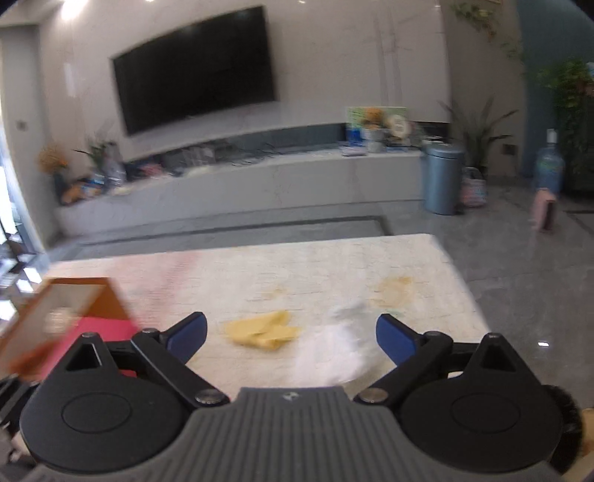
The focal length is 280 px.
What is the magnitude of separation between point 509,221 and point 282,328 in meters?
1.573

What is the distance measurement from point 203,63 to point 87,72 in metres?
1.152

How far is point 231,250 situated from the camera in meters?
0.597

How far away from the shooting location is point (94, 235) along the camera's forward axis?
1.950 meters

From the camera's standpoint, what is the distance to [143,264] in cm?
61.0

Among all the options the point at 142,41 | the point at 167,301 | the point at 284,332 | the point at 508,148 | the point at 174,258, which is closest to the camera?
the point at 284,332

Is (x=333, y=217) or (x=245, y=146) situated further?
(x=245, y=146)

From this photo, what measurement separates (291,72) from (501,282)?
1627mm

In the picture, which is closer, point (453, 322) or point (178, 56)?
point (453, 322)

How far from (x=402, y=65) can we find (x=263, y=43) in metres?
0.880

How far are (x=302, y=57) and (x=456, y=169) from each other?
1133mm

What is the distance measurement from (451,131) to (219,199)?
5.425ft

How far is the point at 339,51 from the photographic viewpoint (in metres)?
1.387

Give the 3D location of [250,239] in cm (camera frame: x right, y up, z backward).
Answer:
(-22.7, 5.3, -147.8)

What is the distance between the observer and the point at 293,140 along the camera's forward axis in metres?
1.738

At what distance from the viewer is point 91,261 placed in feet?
2.128

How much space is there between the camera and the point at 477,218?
1.338 metres

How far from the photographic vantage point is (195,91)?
1.490 metres

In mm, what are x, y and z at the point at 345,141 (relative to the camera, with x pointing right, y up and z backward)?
(345, 713, -1709)

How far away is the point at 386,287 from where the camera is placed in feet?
1.392

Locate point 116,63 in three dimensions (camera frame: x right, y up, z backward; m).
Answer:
(-1.272, 1.339, -1.346)

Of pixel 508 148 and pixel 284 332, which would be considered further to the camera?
pixel 508 148

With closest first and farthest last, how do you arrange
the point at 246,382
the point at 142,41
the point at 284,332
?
the point at 246,382
the point at 284,332
the point at 142,41
